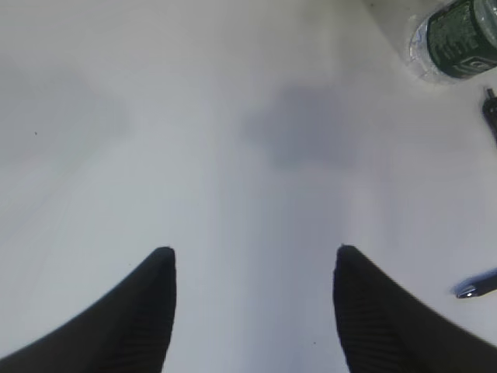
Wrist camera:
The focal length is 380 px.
If we only count the gripper's forward direction, how far is the bottle at 458,38 from the fingertips? No need to be exact.
=> 18cm.
In its own camera frame, must the tool tip rise or drop to point straight at the bottle at 458,38?
=> Up.
Is the bottle at 458,38 on the left or right of the gripper as seen in the photo?
=> Right.
